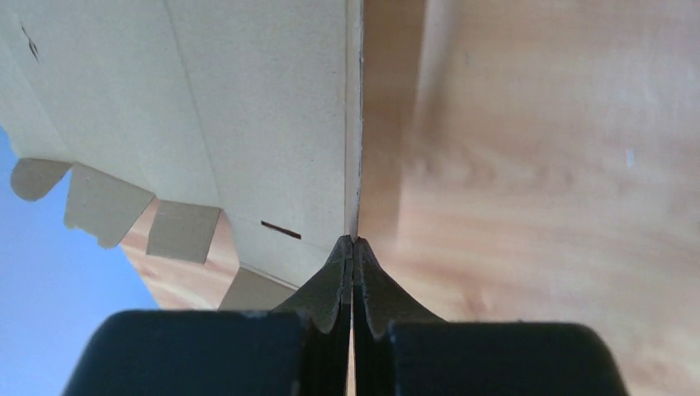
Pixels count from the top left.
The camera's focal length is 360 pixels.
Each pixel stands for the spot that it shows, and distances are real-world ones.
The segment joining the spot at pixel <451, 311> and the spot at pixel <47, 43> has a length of 27.8 cm.
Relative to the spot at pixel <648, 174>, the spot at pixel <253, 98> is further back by 3.9 cm.
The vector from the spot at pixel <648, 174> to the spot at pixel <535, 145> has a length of 4.0 cm.
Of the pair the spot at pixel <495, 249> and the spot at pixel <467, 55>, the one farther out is the spot at pixel <495, 249>.
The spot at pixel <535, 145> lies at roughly 13.8 cm from the camera.
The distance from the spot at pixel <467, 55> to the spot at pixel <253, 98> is 9.7 cm.
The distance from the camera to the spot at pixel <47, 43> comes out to 19.6 cm.
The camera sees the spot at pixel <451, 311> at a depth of 21.7 cm.
